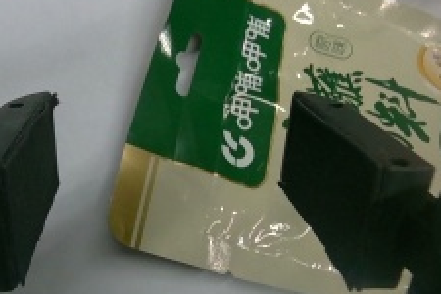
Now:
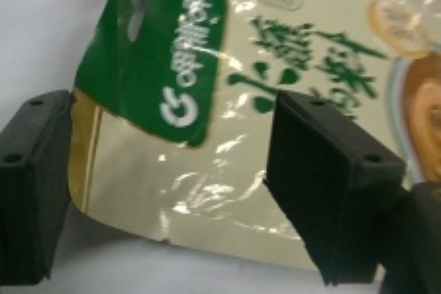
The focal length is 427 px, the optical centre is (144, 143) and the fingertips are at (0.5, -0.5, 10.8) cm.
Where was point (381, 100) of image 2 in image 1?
[434, 144]
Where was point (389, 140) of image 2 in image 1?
out of view
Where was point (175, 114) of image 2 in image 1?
[234, 155]
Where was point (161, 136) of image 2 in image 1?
[220, 176]
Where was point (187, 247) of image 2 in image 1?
[246, 282]
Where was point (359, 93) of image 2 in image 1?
[412, 136]
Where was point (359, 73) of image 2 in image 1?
[411, 117]
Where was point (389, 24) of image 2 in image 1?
[439, 70]
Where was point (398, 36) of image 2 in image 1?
out of view
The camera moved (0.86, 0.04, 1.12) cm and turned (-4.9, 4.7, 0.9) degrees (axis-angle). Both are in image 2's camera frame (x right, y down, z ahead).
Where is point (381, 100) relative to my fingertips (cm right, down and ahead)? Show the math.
In image 1: (434, 144)
Lens distortion: small
Without the rotation = (434, 144) rotated by (4.9, -4.7, -0.9) degrees = (386, 104)
Shift in x = 386 - 381 = 5 px, too small to triangulate
Estimated depth ≈ 15.0 cm
Right of the camera = (x - centre x) × depth / focal length = (381 - 144) × 15.0 / 427 = 8.3 cm
Down from the camera = (y - centre y) × depth / focal length = (100 - 143) × 15.0 / 427 = -1.5 cm
From the fingertips = (right, down, depth) - fingertips = (8.3, -1.5, 15.0) - (0.5, -0.5, 10.8) = (7.8, -1.0, 4.2) cm
Is that point where the fingertips would close? no
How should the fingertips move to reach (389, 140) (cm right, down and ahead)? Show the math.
In image 1: out of view, so can't triangulate
Estimated depth ≈ 14.5 cm
Right of the camera = (x - centre x) × depth / focal length = (389 - 144) × 14.5 / 427 = 8.3 cm
Down from the camera = (y - centre y) × depth / focal length = (140 - 143) × 14.5 / 427 = -0.1 cm
From the fingertips = (right, down, depth) - fingertips = (8.3, -0.1, 14.5) - (0.5, -0.5, 10.8) = (7.8, 0.4, 3.7) cm
Is that point where the fingertips would close? no
